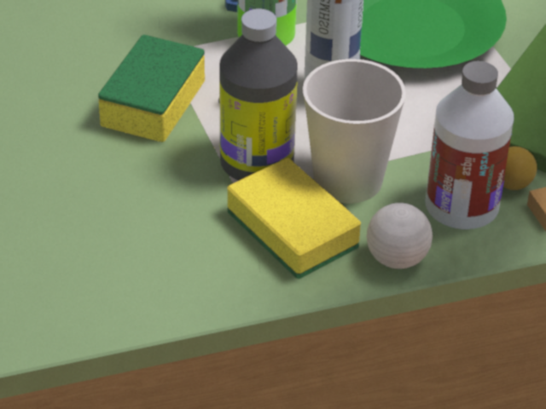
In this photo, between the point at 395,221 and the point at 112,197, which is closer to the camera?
the point at 395,221

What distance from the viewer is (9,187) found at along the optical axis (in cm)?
139.3

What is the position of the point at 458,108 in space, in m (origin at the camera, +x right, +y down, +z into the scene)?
(0.158, -0.082, 1.293)

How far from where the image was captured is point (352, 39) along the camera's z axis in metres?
1.435

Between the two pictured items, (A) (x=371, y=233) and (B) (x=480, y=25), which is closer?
(A) (x=371, y=233)

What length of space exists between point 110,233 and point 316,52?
0.886ft

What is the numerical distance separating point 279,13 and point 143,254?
0.326 metres

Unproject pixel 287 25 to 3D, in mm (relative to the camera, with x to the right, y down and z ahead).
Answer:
(15, -182, 1540)

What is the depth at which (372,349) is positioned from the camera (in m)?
2.327

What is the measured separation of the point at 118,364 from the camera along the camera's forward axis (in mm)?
1259

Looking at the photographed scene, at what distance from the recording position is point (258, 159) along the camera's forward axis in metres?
1.380

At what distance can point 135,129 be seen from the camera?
4.729 feet

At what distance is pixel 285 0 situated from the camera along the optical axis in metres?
1.516

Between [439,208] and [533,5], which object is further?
[533,5]

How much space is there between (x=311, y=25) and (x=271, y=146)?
0.135 meters

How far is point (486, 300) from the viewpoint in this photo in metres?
2.408

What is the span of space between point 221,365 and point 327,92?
994 millimetres

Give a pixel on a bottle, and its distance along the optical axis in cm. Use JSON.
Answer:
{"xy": [469, 151], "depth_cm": 130.0}
